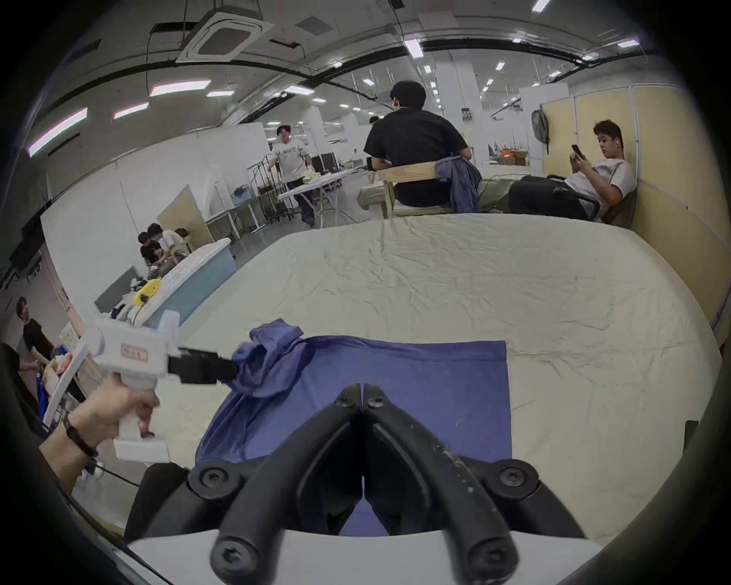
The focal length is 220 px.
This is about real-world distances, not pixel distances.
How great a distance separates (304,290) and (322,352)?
0.272 metres

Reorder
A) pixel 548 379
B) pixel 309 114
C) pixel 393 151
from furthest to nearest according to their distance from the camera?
1. pixel 309 114
2. pixel 393 151
3. pixel 548 379

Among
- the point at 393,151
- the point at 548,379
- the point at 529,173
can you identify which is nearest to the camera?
the point at 548,379

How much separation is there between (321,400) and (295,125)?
335.86 inches

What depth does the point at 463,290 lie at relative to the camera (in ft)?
1.535

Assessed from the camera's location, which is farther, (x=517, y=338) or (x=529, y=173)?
(x=529, y=173)

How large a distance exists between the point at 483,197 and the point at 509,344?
1698 mm

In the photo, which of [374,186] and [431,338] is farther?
[374,186]

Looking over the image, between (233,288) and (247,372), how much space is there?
0.617 m

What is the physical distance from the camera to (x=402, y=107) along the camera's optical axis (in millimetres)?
923

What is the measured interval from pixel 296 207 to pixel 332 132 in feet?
13.142

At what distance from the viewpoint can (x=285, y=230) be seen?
3.572 meters

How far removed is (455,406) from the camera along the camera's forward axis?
27.1cm

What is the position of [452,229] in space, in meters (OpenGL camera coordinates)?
(0.325, 0.238, -0.745)

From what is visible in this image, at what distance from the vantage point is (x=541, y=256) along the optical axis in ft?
1.597

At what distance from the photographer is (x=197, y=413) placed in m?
0.342

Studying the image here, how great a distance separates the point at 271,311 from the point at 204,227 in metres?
3.020

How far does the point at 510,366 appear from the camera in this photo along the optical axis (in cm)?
28.9

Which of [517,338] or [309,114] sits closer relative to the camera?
[517,338]

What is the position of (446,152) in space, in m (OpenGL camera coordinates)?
(0.433, 0.760, -0.958)

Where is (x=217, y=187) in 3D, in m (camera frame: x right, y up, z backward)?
(-3.452, 2.440, -3.850)

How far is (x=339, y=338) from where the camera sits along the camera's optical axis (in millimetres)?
438

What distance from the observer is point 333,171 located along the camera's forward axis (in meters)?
6.283
